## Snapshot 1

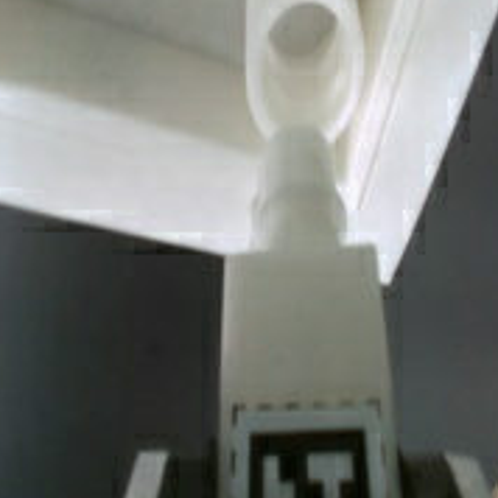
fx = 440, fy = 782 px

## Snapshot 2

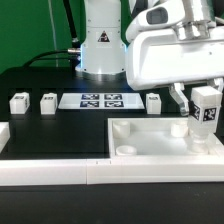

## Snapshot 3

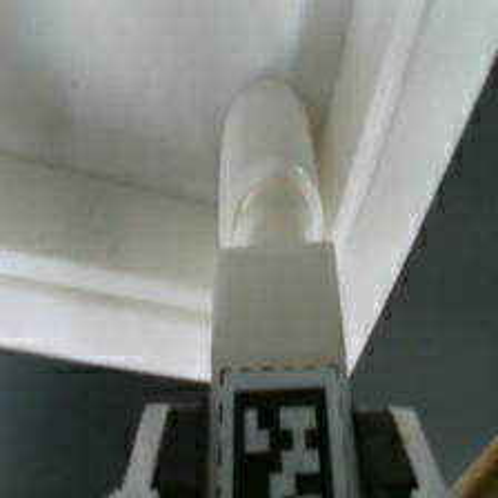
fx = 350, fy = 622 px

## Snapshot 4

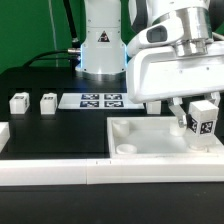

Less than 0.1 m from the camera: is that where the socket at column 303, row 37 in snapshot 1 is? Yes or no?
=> no
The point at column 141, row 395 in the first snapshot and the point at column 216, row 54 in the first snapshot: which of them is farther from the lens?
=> the point at column 141, row 395 in the first snapshot
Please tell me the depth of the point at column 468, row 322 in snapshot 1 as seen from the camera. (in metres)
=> 0.215 m
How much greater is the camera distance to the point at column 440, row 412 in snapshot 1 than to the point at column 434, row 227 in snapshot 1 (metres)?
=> 0.061 m
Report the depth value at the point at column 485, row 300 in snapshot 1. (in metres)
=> 0.208 m
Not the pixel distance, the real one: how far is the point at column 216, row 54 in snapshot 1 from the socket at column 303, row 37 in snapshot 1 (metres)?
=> 0.029 m
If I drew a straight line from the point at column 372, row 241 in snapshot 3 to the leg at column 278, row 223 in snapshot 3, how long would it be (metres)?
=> 0.044 m
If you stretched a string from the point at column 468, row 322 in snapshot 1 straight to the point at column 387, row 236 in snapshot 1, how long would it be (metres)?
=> 0.092 m
